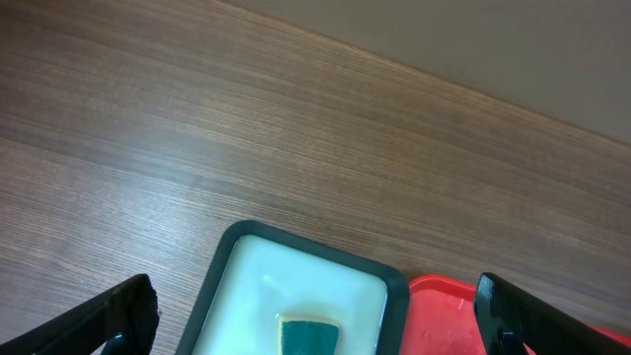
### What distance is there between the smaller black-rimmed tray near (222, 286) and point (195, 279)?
2.8 centimeters

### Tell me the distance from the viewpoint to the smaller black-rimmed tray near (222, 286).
31.9 centimeters

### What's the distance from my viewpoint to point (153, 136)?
36.5 centimeters

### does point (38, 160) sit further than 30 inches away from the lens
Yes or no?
No

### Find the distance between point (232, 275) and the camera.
32.4 centimeters

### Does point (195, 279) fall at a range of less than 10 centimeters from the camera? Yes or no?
No

